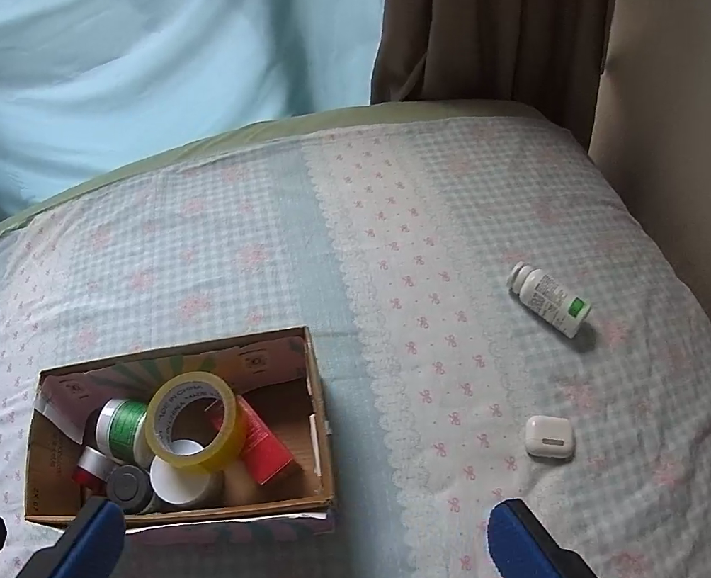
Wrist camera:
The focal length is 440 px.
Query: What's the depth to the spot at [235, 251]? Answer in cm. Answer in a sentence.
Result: The distance between the lens and the spot at [235, 251] is 60.0 centimeters.
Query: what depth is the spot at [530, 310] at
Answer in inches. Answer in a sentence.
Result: Seen from the camera, the spot at [530, 310] lies at a depth of 20.5 inches.
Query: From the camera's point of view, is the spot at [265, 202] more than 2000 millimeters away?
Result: No
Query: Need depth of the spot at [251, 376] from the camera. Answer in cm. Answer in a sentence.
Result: The z-distance from the camera to the spot at [251, 376] is 44.8 centimeters.
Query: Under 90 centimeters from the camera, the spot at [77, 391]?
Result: Yes
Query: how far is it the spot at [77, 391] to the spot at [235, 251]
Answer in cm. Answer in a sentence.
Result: Between the spot at [77, 391] and the spot at [235, 251], the distance is 28.7 centimeters.
